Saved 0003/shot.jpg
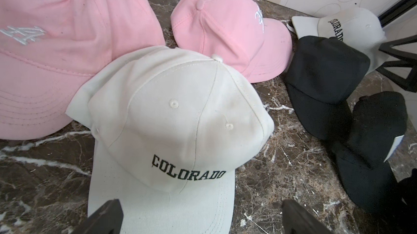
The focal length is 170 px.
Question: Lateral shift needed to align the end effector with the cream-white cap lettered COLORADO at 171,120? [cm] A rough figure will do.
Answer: left 3

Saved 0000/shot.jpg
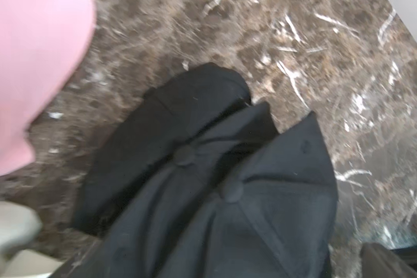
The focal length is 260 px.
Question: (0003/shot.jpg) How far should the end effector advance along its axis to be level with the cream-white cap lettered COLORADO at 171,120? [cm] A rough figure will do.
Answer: 7

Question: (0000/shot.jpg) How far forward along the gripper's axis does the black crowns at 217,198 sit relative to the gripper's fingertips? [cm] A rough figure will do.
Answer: 7

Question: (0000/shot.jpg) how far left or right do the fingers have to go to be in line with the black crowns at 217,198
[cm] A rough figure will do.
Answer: left 1

